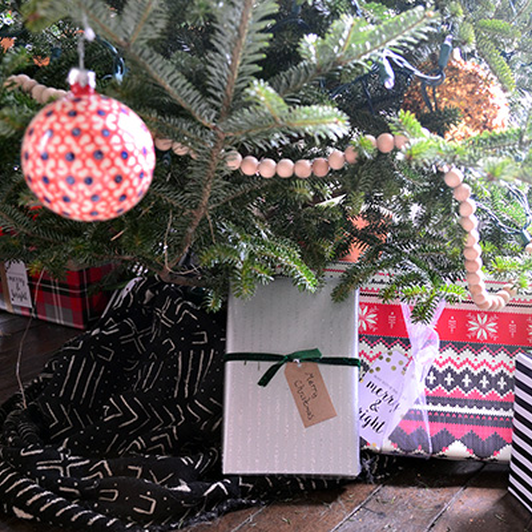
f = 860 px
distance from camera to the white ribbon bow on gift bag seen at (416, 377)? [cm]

I'd say 119.2 centimeters.

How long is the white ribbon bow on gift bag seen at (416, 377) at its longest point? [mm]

Approximately 201 millimeters.

